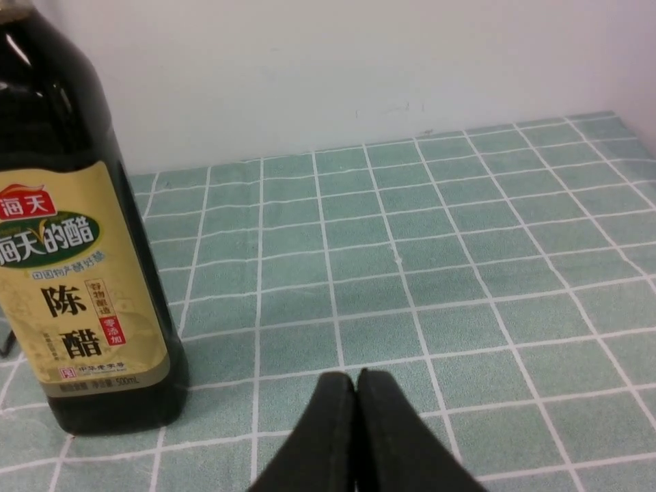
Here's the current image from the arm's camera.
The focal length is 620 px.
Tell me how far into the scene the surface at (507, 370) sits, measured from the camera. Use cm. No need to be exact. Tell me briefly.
The camera is 31 centimeters from the surface at (507, 370).

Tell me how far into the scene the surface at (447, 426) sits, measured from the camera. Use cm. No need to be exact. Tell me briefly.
The camera is 29 centimeters from the surface at (447, 426).

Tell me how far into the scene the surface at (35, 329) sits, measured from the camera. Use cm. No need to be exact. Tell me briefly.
The camera is 25 centimeters from the surface at (35, 329).

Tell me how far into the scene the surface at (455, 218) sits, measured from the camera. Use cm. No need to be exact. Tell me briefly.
The camera is 43 centimeters from the surface at (455, 218).

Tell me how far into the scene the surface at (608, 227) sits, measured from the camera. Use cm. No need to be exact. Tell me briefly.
The camera is 40 centimeters from the surface at (608, 227).

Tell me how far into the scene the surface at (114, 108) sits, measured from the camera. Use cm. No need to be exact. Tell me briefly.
The camera is 54 centimeters from the surface at (114, 108).

